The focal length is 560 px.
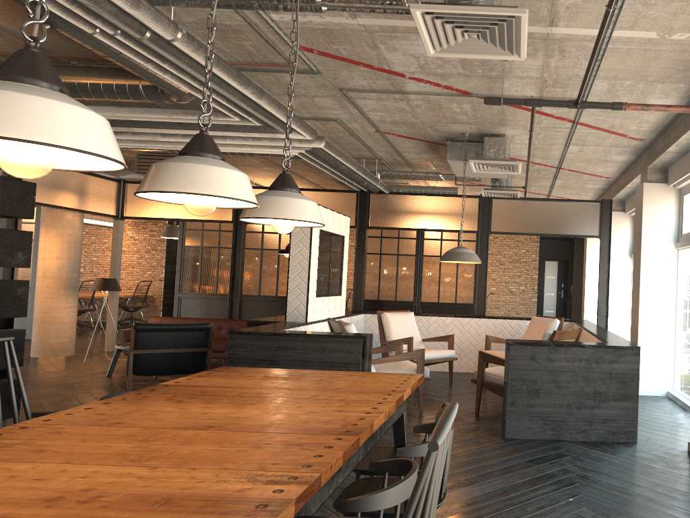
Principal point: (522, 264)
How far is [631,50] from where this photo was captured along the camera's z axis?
4.20 meters

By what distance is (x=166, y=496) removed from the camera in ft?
4.34

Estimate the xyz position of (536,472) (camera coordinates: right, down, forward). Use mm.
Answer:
(98, 1468, 3963)

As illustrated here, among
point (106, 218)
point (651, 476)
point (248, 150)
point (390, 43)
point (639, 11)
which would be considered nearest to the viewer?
point (639, 11)

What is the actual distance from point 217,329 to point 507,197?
4.77m

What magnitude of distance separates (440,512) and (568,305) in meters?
13.3

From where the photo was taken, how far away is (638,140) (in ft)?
22.1

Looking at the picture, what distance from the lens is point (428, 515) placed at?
1167 millimetres

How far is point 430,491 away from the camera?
1.11 meters

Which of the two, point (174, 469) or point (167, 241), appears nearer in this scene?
point (174, 469)

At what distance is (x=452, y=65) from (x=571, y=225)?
478 cm

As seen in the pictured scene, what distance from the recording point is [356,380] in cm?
291

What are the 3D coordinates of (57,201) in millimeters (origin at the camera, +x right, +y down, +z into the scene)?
(-6473, -880, 7797)

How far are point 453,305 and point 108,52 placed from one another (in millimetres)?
6823

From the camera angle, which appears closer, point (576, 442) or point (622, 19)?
point (622, 19)

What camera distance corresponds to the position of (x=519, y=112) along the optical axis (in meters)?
5.83

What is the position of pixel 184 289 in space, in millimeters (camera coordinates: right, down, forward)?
(-6052, 447, 10025)

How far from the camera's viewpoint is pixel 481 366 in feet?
18.3

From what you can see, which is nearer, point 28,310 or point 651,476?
point 651,476

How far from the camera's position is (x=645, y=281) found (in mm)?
7056

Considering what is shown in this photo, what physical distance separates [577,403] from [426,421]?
4.82ft

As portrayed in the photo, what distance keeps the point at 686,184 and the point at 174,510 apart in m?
6.37

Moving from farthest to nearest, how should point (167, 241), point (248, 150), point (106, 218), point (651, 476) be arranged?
point (167, 241) → point (106, 218) → point (248, 150) → point (651, 476)
